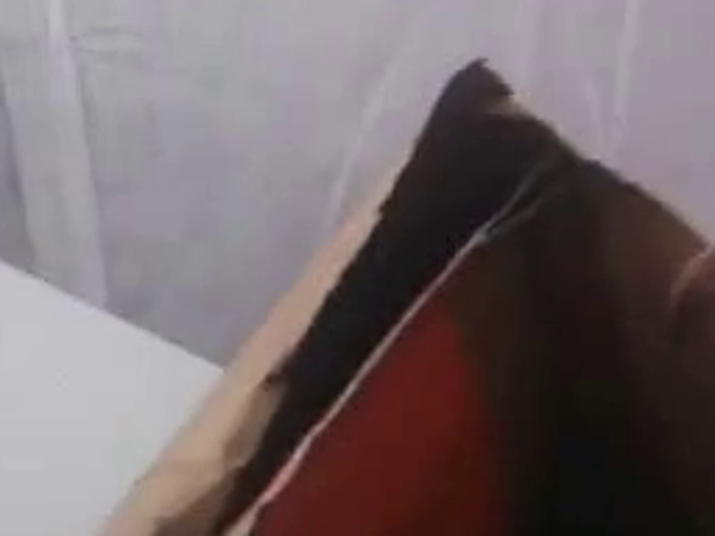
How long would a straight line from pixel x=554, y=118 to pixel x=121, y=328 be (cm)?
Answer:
21 cm
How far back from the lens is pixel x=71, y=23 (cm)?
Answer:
70 cm
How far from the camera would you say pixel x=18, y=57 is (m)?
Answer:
0.74 m
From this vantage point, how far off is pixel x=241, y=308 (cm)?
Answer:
71 cm
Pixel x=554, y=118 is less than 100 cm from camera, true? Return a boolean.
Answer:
True
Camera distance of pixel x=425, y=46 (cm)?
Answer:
57 cm
